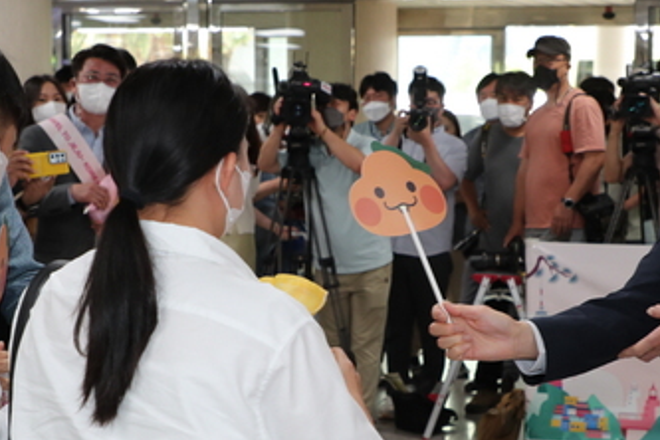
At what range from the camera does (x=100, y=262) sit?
1.51 m

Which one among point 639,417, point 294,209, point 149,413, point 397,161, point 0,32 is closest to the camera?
point 149,413

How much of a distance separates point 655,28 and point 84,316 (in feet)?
38.7

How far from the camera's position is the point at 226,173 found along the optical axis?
1629 millimetres

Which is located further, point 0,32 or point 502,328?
point 0,32

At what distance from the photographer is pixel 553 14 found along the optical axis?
532 inches

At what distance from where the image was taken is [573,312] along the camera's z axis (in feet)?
7.57

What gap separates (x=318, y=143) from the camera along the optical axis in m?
6.84

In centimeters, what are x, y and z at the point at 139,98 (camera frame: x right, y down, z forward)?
(-22, -14, 158)

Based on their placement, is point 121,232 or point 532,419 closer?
point 121,232

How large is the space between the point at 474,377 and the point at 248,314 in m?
6.34

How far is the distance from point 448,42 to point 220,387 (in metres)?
12.7

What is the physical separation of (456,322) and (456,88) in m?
12.1

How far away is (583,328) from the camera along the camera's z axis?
225 cm

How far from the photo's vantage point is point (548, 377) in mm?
2220

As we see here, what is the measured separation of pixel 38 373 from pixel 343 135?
5681 mm

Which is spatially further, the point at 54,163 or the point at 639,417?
the point at 639,417

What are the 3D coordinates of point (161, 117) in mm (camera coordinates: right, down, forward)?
(-195, -118, 1572)

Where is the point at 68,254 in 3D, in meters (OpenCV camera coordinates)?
(-1.02, 0.14, 5.29)

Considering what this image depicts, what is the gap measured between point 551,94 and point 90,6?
8473 mm

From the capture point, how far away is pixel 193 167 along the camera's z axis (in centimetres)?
157

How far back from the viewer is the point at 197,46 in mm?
14227

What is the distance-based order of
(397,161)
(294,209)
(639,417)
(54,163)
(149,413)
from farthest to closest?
1. (294,209)
2. (639,417)
3. (54,163)
4. (397,161)
5. (149,413)
